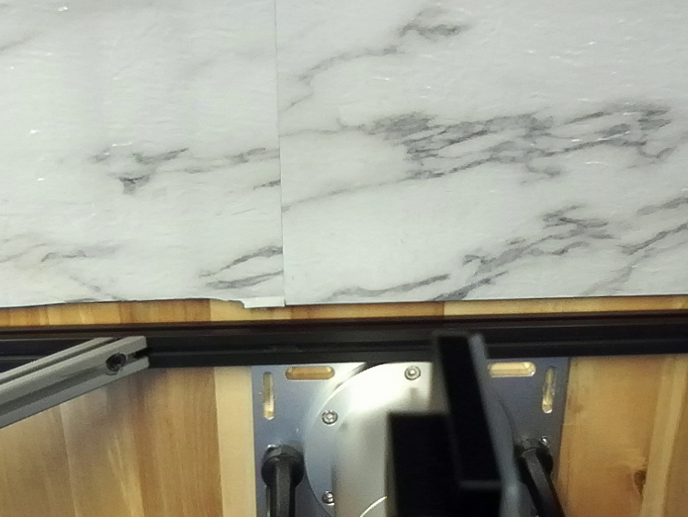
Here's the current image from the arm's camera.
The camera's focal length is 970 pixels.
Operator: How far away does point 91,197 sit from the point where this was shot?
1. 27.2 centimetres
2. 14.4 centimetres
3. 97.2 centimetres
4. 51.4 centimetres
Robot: 4
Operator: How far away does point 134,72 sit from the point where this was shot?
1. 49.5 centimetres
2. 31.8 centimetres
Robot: 1
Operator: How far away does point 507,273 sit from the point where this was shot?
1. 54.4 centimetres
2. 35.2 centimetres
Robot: 1
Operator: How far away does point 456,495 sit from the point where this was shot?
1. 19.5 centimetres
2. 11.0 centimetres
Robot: 2
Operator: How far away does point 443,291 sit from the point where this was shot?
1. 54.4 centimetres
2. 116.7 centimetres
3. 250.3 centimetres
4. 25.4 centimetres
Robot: 1
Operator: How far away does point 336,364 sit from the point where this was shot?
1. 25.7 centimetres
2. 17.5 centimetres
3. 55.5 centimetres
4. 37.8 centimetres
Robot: 3
